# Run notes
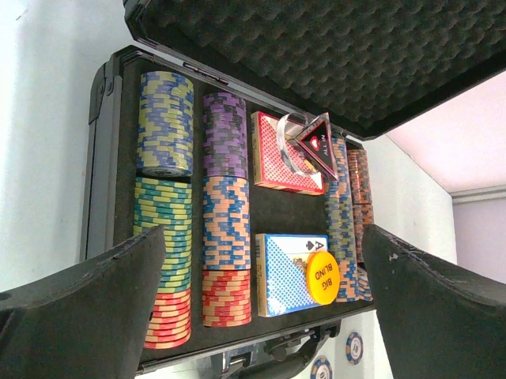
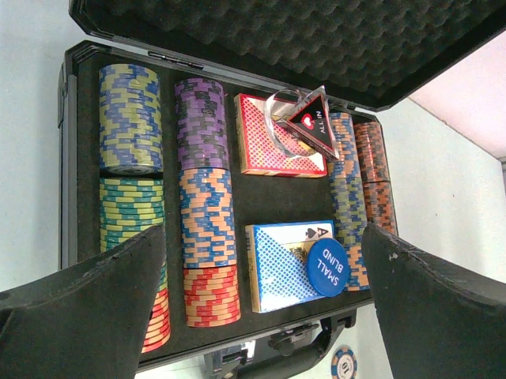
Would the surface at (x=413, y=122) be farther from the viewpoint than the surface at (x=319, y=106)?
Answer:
yes
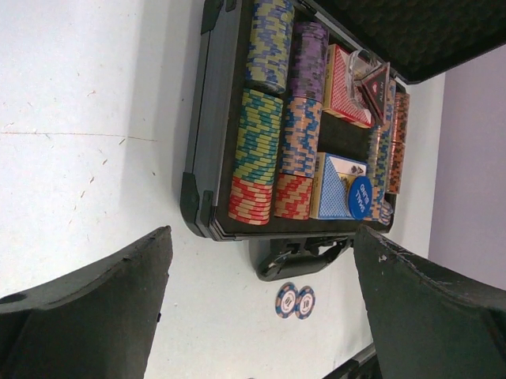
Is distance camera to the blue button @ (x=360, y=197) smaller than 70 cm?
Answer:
yes
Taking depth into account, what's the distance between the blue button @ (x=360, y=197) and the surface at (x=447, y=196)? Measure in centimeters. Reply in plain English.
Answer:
A string stretched from the blue button @ (x=360, y=197) to the surface at (x=447, y=196) would measure 55.5 cm.
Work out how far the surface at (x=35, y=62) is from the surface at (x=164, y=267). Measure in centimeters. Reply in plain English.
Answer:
The vector from the surface at (x=35, y=62) to the surface at (x=164, y=267) has a length of 16.0 cm.
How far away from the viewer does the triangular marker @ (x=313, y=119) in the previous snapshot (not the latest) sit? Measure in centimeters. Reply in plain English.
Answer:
The range from the camera to the triangular marker @ (x=313, y=119) in the previous snapshot (not the latest) is 29.5 cm.
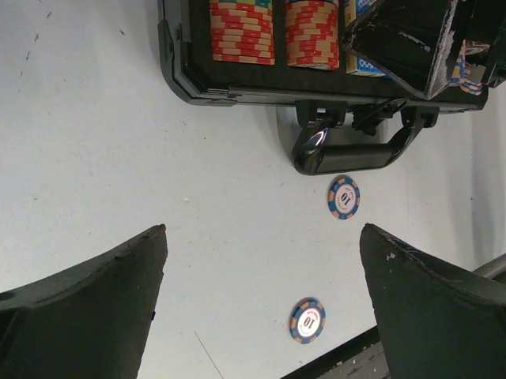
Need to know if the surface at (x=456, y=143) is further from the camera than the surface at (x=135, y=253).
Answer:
yes
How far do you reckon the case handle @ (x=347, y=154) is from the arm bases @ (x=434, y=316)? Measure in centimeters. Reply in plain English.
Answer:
As the crow flies, the case handle @ (x=347, y=154) to the arm bases @ (x=434, y=316) is 22.1 cm.
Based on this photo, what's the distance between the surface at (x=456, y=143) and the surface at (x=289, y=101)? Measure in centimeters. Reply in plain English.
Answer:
The straight-line distance between the surface at (x=456, y=143) and the surface at (x=289, y=101) is 29.2 cm.
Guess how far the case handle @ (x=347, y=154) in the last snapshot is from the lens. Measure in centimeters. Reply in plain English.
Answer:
Along the camera's viewing axis, the case handle @ (x=347, y=154) in the last snapshot is 29.1 cm out.
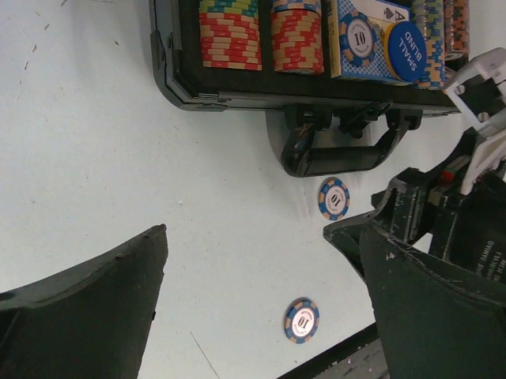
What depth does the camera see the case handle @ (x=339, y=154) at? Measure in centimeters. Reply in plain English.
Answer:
Looking through the camera, the case handle @ (x=339, y=154) is about 30.5 cm away.
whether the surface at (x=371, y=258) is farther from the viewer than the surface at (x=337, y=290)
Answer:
no
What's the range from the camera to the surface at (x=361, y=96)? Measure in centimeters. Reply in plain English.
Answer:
Judging by eye, the surface at (x=361, y=96) is 27.0 cm from the camera.
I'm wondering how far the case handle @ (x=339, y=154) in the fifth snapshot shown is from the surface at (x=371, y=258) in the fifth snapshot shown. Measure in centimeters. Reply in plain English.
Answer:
The actual distance between the surface at (x=371, y=258) in the fifth snapshot shown and the case handle @ (x=339, y=154) in the fifth snapshot shown is close to 18.6 cm.
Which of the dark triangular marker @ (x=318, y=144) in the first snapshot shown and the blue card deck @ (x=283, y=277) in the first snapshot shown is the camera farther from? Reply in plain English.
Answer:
Checking the dark triangular marker @ (x=318, y=144) in the first snapshot shown against the blue card deck @ (x=283, y=277) in the first snapshot shown, the farther from the camera turns out to be the dark triangular marker.
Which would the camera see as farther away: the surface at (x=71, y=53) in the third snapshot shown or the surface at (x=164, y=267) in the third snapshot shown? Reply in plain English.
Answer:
Given the surface at (x=71, y=53) in the third snapshot shown and the surface at (x=164, y=267) in the third snapshot shown, the farther one from the lens is the surface at (x=71, y=53) in the third snapshot shown.
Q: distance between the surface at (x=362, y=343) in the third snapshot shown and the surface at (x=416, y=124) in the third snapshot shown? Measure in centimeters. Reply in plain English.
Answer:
The distance of the surface at (x=362, y=343) in the third snapshot shown from the surface at (x=416, y=124) in the third snapshot shown is about 42.5 cm.
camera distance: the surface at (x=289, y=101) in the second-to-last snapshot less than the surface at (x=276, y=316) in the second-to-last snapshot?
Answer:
yes
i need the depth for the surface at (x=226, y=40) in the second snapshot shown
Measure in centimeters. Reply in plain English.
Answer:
The surface at (x=226, y=40) in the second snapshot shown lies at roughly 26.9 cm from the camera.
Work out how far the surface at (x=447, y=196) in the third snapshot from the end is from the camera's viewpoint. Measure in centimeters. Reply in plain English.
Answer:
From where the picture was taken, the surface at (x=447, y=196) in the third snapshot from the end is about 79.6 cm away.
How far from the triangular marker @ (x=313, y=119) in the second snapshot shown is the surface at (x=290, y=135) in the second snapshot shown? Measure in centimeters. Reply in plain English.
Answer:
The triangular marker @ (x=313, y=119) in the second snapshot shown lies at a distance from the surface at (x=290, y=135) in the second snapshot shown of about 2.7 cm.
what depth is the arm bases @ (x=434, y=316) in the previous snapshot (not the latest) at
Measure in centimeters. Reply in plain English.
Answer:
The camera sees the arm bases @ (x=434, y=316) in the previous snapshot (not the latest) at a depth of 8.2 cm.
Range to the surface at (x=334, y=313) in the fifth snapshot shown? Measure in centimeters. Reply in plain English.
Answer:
Relative to the camera, the surface at (x=334, y=313) in the fifth snapshot shown sits at a depth of 33.6 cm.
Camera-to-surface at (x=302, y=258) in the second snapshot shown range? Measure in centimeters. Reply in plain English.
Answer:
Relative to the camera, the surface at (x=302, y=258) in the second snapshot shown sits at a depth of 27.9 cm.
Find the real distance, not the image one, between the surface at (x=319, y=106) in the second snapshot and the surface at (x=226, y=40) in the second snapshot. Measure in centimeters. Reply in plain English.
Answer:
A straight line from the surface at (x=319, y=106) in the second snapshot to the surface at (x=226, y=40) in the second snapshot would be 9.8 cm long.
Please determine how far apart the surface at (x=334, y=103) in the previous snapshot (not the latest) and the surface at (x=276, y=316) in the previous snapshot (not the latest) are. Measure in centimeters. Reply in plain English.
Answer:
The distance from the surface at (x=334, y=103) in the previous snapshot (not the latest) to the surface at (x=276, y=316) in the previous snapshot (not the latest) is 18.1 cm.
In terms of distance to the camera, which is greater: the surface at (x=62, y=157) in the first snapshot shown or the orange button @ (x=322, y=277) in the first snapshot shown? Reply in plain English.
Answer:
Between the surface at (x=62, y=157) in the first snapshot shown and the orange button @ (x=322, y=277) in the first snapshot shown, the object deeper in the scene is the orange button @ (x=322, y=277) in the first snapshot shown.
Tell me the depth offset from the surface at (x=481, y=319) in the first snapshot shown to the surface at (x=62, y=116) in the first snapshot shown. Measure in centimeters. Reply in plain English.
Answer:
The distance from the camera to the surface at (x=62, y=116) in the first snapshot shown minus the distance to the surface at (x=481, y=319) in the first snapshot shown comes out to 17.6 cm.
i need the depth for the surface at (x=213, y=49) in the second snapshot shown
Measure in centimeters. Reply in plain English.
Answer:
From the lens, the surface at (x=213, y=49) in the second snapshot shown is about 26.8 cm away.
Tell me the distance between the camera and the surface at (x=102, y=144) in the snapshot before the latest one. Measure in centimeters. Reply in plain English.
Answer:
The camera sees the surface at (x=102, y=144) in the snapshot before the latest one at a depth of 21.3 cm.
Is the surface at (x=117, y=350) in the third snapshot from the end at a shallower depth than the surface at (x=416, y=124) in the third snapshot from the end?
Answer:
yes
